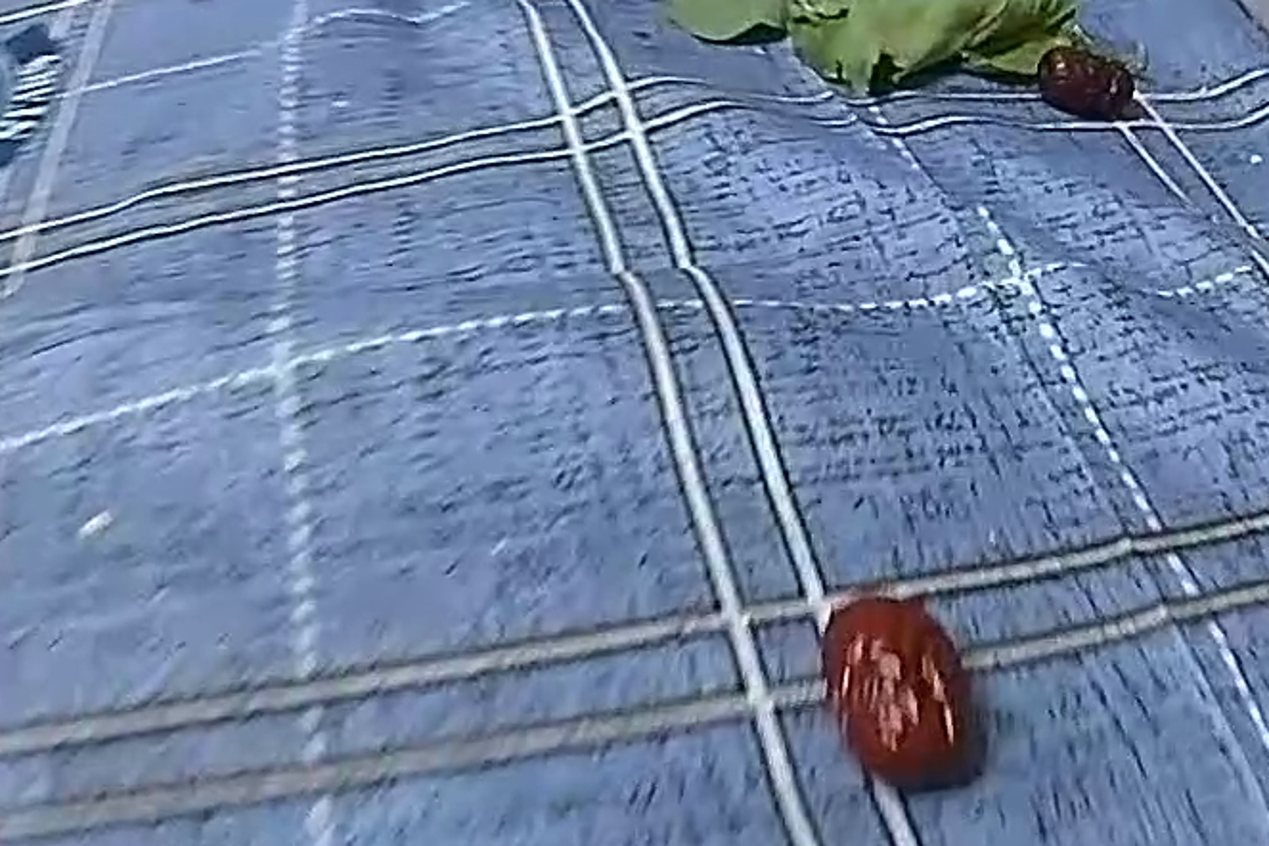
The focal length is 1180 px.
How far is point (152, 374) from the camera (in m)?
0.214
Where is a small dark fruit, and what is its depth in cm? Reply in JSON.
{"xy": [1080, 85], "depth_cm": 29.6}
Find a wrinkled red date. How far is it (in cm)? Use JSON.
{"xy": [889, 663], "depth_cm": 17.6}
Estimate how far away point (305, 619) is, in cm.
18.8
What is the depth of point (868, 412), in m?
0.222
